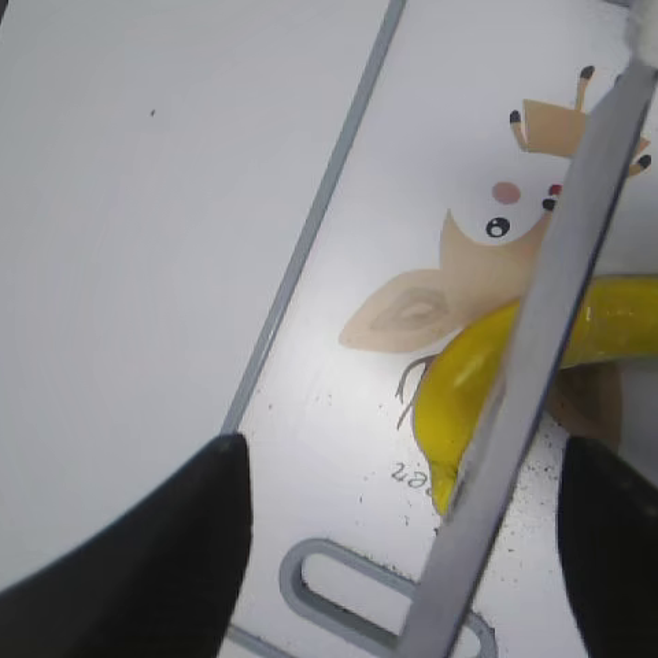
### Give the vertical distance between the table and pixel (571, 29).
Its height is 0 mm.

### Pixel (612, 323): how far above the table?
It's 38 mm up.

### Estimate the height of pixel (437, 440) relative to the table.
It's 27 mm up.

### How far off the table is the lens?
The camera is at 324 mm.

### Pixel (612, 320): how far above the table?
It's 38 mm up.

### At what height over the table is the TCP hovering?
The drop is 205 mm.

